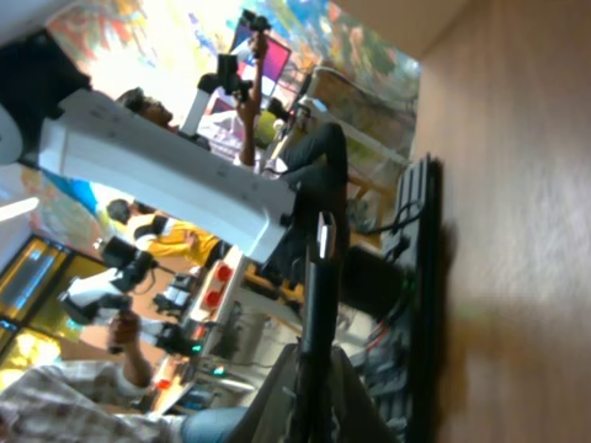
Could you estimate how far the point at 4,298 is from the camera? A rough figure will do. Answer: 3.8m
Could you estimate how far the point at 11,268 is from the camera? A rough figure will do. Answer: 3.9m
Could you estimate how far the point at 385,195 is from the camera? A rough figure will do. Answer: 2.2m
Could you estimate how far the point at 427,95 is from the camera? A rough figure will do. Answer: 0.6m
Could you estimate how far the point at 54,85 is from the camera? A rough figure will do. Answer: 0.3m
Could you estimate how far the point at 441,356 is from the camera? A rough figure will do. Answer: 0.3m
